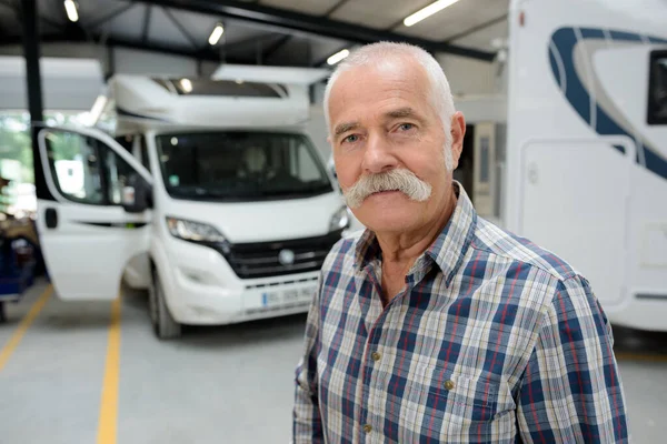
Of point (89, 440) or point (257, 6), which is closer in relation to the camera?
point (89, 440)

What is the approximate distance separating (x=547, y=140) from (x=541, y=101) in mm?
323

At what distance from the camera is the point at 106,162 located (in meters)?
5.46

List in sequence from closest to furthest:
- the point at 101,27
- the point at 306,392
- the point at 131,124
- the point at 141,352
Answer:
1. the point at 306,392
2. the point at 141,352
3. the point at 131,124
4. the point at 101,27

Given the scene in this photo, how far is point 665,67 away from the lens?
4.14m

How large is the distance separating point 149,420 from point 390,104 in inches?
131

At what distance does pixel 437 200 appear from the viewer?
4.42 feet

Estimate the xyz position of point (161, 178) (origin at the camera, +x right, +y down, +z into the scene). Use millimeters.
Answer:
(-1661, -425, 5176)

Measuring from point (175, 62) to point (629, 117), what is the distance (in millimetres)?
18207

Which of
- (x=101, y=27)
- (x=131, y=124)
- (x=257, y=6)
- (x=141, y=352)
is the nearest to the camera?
(x=141, y=352)

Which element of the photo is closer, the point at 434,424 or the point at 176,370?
the point at 434,424

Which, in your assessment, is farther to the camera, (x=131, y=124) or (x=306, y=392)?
(x=131, y=124)

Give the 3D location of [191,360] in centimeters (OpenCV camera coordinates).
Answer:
(-129, 126, 488)

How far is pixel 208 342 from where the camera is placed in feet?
17.6

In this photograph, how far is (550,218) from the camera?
434cm

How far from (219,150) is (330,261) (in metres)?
4.06

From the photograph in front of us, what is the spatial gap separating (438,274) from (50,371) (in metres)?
4.51

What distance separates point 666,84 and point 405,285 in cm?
388

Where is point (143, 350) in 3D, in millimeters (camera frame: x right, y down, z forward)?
(-1831, 1241, 5172)

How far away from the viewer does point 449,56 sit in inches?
588

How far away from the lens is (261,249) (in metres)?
4.91

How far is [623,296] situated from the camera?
4250mm

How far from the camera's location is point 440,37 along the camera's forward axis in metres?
13.8
